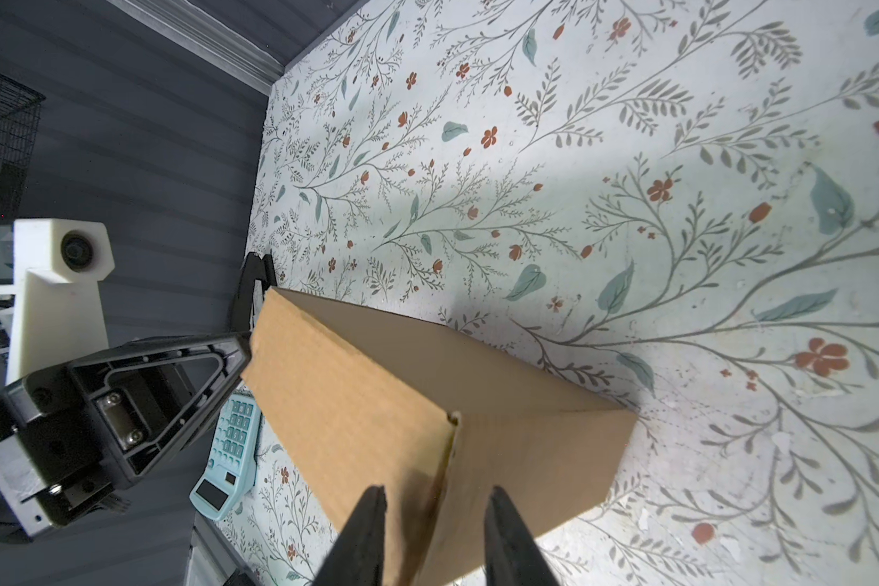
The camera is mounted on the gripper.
[request] I want to know how far the box at x=394, y=403 is from the camera.
[reply] 108 millimeters
[request] To have my jaws aim straight at the box at x=394, y=403, which way in my camera view: up or down?
[reply] Up
[request] Left of the end effector or right of it, where's the box at x=394, y=403?
[reply] Left
